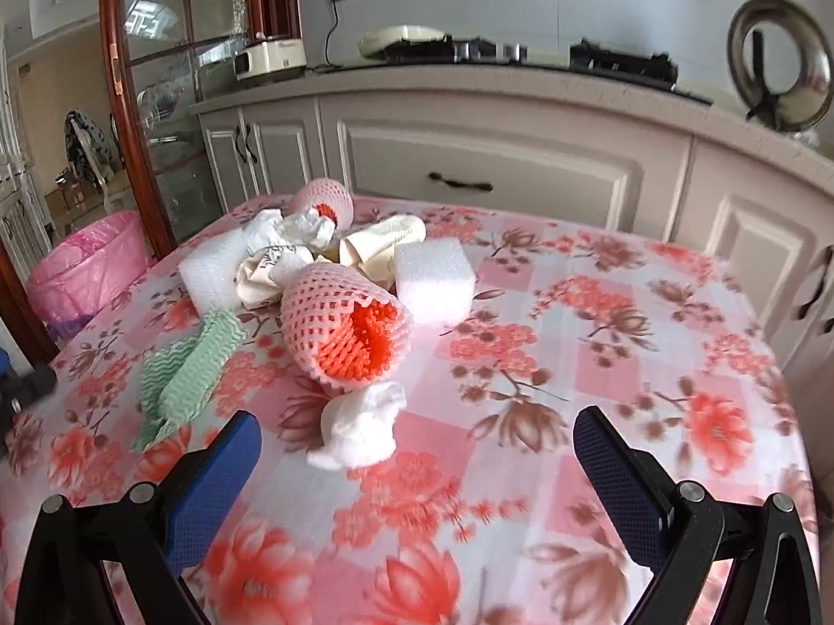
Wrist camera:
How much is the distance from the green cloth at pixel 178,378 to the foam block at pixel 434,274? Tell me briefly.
Just about 0.216 m.
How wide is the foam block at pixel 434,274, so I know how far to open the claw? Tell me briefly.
About 0.063 m, judging by the image.
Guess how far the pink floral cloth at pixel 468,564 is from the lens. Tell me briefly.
The pink floral cloth at pixel 468,564 sits about 0.169 m away.
